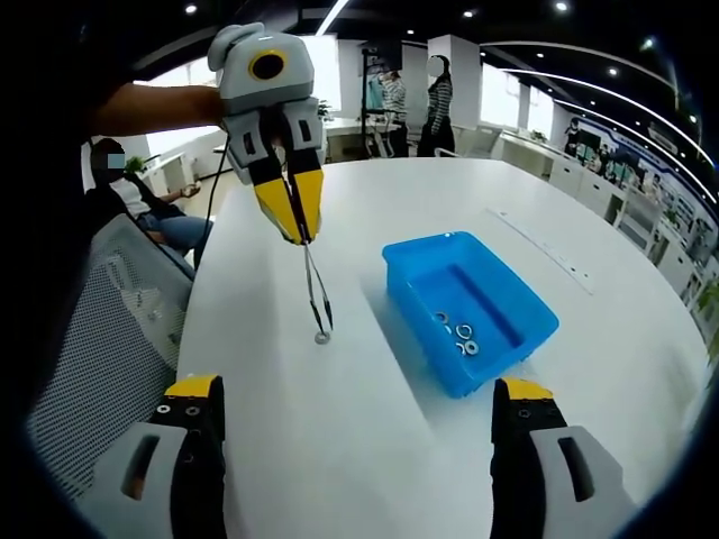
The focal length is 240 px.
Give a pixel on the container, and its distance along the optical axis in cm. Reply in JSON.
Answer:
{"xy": [510, 303], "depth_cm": 22.2}

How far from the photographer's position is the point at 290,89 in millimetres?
142

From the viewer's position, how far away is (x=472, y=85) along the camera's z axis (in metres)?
3.062

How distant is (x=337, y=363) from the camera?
0.677ft

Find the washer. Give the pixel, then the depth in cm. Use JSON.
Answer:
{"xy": [321, 335], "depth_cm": 23.1}

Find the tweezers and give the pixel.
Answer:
[327, 304]

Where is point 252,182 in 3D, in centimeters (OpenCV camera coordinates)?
(-7.8, -6.6, 14.9)

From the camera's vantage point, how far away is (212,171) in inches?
136.21

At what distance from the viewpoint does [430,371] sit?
19.7cm

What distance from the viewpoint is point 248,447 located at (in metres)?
0.138

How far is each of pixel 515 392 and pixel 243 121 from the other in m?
0.249

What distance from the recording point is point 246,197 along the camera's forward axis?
53.9cm

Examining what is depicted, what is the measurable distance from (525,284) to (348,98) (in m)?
4.352

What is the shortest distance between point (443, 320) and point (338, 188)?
1.383 ft

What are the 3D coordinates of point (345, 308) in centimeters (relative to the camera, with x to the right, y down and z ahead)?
(-1.7, 3.7, 25.8)

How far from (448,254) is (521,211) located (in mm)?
349

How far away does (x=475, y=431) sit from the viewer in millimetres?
147

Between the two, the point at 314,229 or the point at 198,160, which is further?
the point at 198,160

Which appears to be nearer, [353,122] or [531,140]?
[353,122]

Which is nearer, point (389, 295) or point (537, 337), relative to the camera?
point (537, 337)
